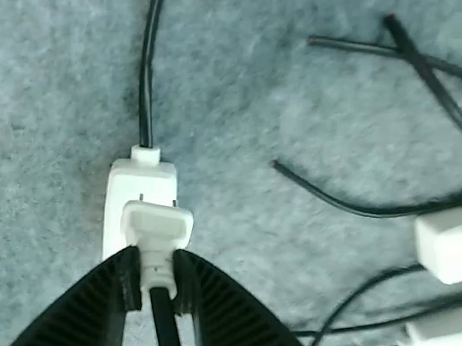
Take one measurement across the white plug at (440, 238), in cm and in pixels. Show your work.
Real size ≈ 3.1 cm
Edge pixels: (440, 211), (440, 280)
Size in the image = 280 - 211 = 69 px
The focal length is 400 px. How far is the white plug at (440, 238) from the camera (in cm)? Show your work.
Depth = focal length · real size / size in the image = 400 · 3.1 / 69 = 18.0 cm
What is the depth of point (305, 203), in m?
0.189
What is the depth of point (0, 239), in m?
0.187
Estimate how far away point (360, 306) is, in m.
0.213
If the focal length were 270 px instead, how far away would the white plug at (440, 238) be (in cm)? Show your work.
Depth = focal length · real size / size in the image = 270 · 3.1 / 69 = 12.1 cm
